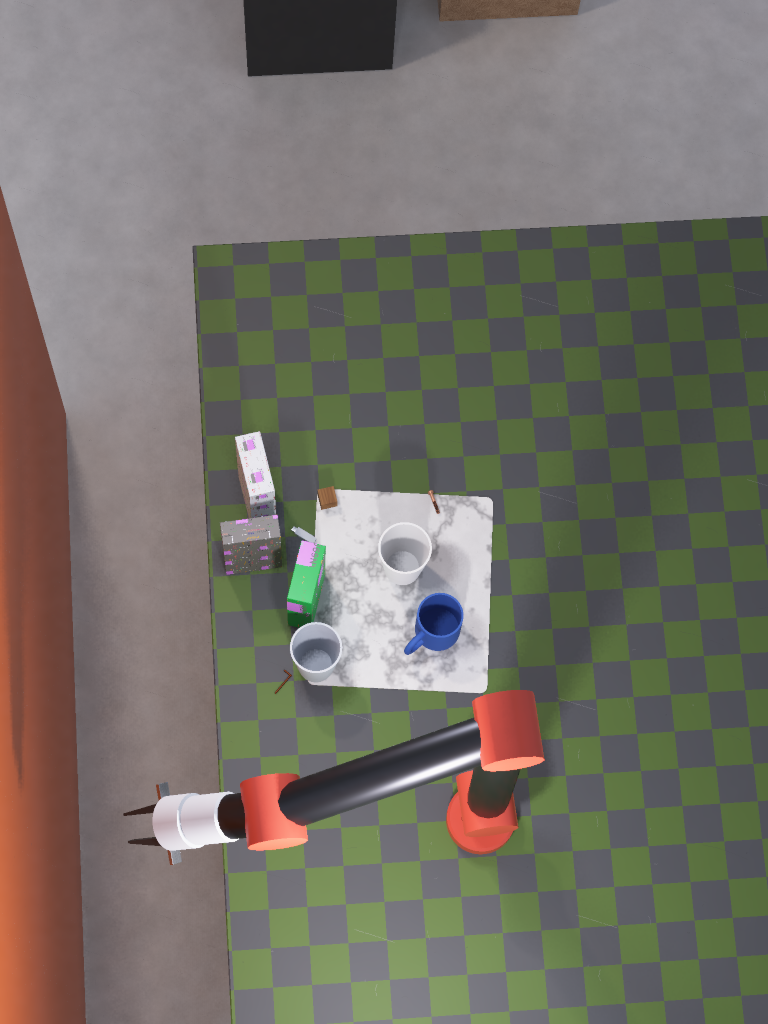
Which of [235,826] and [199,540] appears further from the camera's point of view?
[199,540]

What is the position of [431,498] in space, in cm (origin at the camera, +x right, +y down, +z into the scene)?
(7.3, -2.1, 377.6)

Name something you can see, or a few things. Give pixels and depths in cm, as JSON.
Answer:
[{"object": "cube", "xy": [327, 497], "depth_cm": 375.1}]

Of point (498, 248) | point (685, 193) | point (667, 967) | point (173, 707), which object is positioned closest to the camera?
point (667, 967)

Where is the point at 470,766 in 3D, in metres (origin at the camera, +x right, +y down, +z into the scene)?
(0.107, 0.315, 3.028)

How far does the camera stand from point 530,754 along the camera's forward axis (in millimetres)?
2978

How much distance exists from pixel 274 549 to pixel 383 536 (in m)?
0.164

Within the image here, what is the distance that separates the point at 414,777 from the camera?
9.994 ft

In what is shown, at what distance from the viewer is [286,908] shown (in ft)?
11.788

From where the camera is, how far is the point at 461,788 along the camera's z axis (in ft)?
11.424

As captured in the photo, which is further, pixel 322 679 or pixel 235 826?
pixel 322 679

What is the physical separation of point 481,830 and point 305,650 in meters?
0.420

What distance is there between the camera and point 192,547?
4573 millimetres

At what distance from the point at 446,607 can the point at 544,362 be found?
0.436 m

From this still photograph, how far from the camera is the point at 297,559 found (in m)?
3.584

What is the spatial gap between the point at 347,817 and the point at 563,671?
39.7 cm

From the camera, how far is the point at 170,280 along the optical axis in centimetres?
472.9

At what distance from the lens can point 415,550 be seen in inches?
146.85
